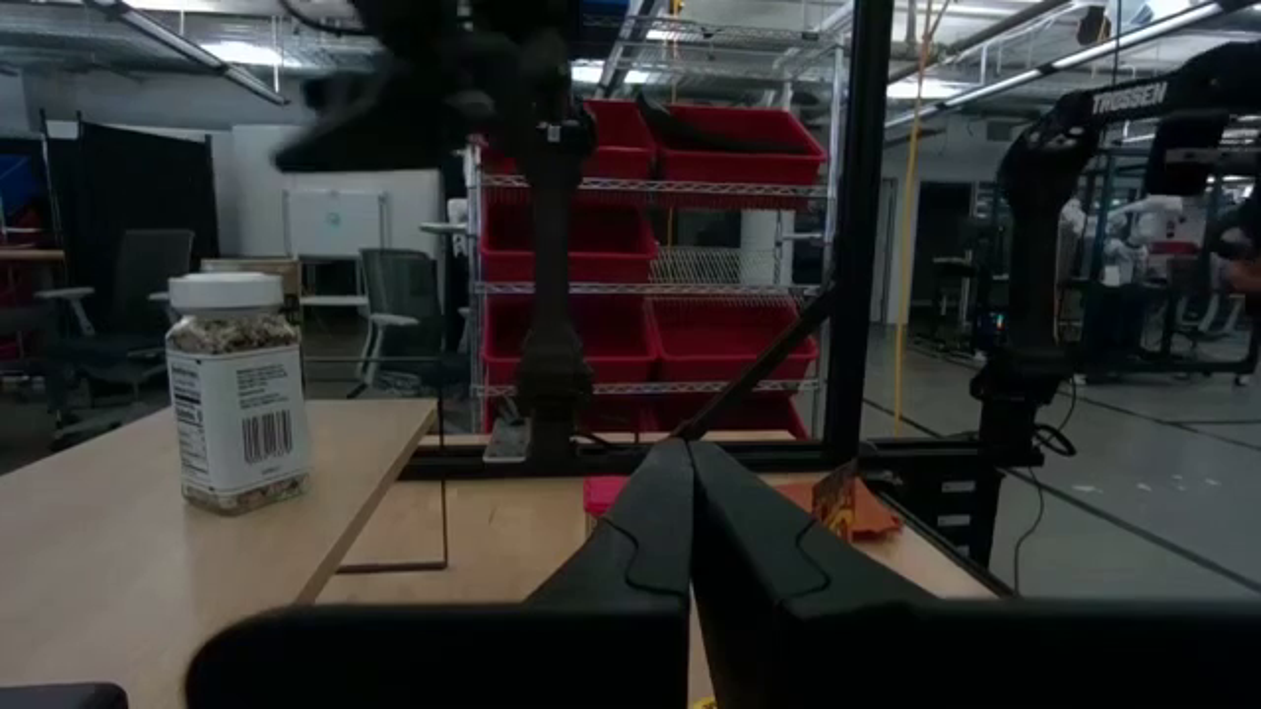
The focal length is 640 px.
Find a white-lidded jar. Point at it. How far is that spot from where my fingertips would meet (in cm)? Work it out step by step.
Where the fingertips would meet: pixel (694, 472), depth: about 11.0 cm
White-lidded jar: pixel (233, 357), depth: about 28.0 cm
Forward = object depth - fingertip depth = 28.0 - 11.0 = 17.0 cm
Right of the fingertips: about -18.7 cm
Down from the fingertips: about -2.1 cm
Total distance = sqrt(forward^2 + right^2 + down^2) = sqrt(17.0^2 + (-18.7)^2 + (-2.1)^2) = 25.4 cm
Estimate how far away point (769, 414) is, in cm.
223.6
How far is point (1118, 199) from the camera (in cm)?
461.3
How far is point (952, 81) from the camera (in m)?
4.678
